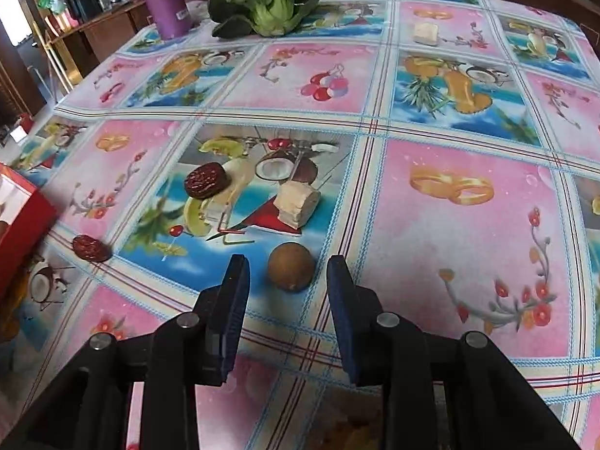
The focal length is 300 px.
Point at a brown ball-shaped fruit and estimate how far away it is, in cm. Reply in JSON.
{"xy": [292, 263], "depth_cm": 12.9}
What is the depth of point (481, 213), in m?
0.144
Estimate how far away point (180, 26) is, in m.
0.430
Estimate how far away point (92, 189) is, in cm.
21.8
